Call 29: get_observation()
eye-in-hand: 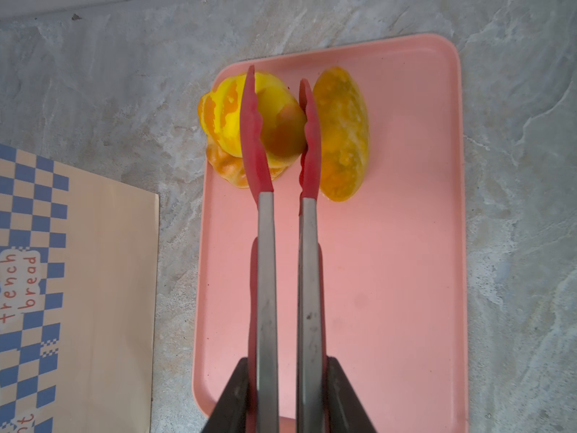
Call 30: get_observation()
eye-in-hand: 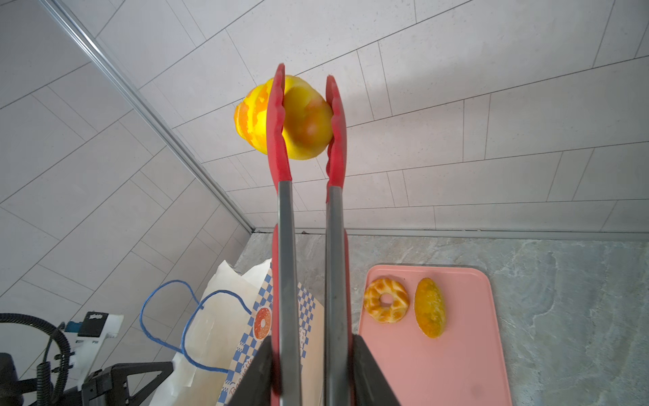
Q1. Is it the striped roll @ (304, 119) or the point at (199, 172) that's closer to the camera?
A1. striped roll @ (304, 119)

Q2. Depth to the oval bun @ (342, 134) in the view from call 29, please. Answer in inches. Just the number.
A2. 8.5

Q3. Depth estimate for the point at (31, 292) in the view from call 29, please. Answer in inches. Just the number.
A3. 7.3

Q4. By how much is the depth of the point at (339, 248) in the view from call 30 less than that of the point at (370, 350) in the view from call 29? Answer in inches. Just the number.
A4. 5.7

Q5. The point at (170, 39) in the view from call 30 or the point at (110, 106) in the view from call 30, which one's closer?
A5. point at (170, 39) in the view from call 30

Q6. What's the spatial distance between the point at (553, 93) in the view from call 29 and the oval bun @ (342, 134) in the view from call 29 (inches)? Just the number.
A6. 7.9

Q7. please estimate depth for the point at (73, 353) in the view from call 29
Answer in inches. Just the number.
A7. 8.1

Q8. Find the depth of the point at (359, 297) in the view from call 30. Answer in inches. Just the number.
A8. 23.7

